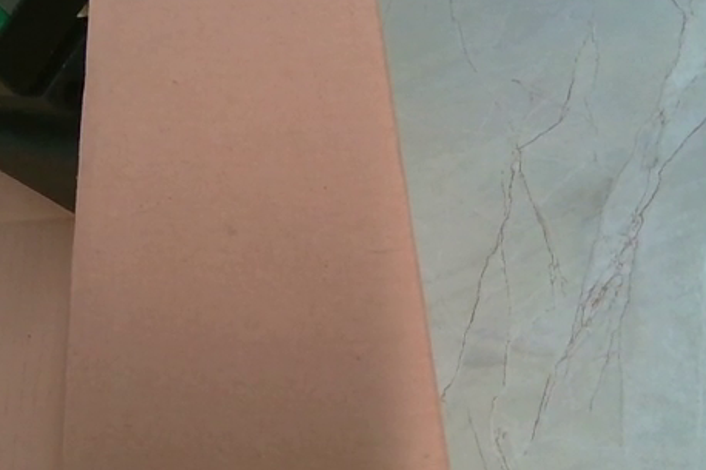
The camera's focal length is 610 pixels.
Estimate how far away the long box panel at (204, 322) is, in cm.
6.7
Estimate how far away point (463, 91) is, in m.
0.187
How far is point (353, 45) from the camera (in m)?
0.079
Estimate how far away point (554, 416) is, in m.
0.152
